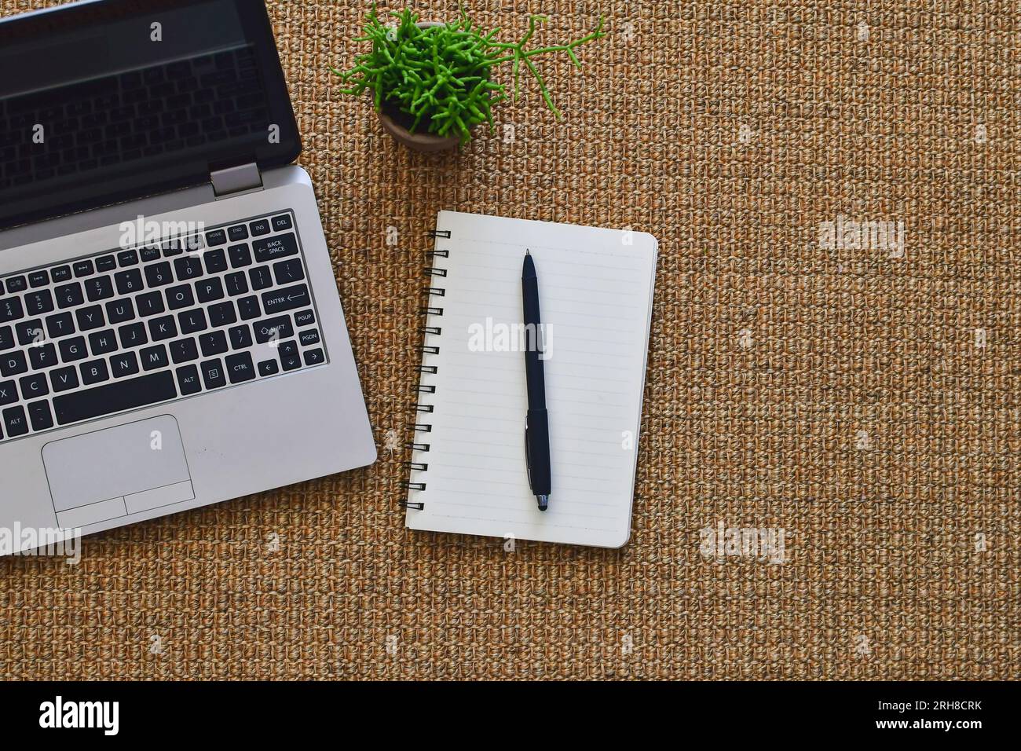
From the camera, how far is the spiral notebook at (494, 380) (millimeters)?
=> 754
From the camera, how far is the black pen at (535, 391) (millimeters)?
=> 747
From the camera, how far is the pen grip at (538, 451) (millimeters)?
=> 743
